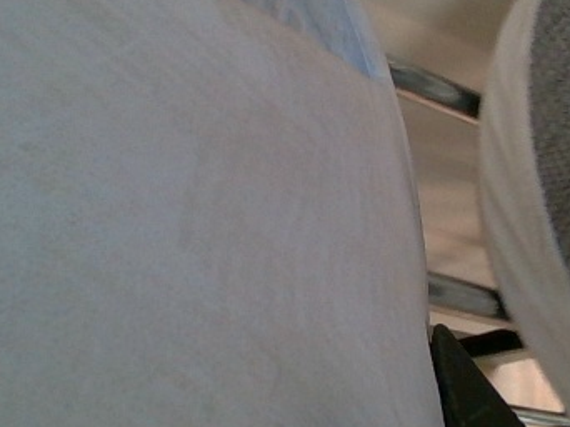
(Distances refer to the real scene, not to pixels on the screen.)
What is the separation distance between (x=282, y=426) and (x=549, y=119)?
0.116 meters

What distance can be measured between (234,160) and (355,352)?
0.024 meters

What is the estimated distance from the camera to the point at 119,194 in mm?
64

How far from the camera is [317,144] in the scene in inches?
2.99

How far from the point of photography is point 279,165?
71 mm

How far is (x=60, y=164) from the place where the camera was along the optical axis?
2.53 inches

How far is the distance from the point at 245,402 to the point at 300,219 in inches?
0.77

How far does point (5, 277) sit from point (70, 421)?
0.046ft

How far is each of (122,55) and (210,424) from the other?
0.122ft

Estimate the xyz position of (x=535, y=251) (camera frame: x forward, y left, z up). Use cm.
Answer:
(15.1, -5.9, -0.9)

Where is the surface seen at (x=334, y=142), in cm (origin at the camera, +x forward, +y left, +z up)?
(7.8, -0.6, 0.8)

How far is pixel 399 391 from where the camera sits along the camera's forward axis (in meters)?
0.073

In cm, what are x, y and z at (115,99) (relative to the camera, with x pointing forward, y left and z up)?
(6.7, 1.6, 1.1)

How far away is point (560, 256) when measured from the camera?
0.470 feet

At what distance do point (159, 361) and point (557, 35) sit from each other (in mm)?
134

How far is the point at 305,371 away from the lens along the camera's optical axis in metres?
0.065

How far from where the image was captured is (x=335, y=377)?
67 mm

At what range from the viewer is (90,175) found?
0.064 m
